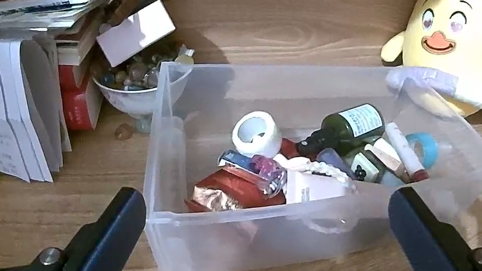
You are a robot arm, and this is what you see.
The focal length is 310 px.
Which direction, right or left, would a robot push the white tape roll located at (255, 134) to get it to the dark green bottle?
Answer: Right.
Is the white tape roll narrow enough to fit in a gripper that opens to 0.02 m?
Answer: Nope.
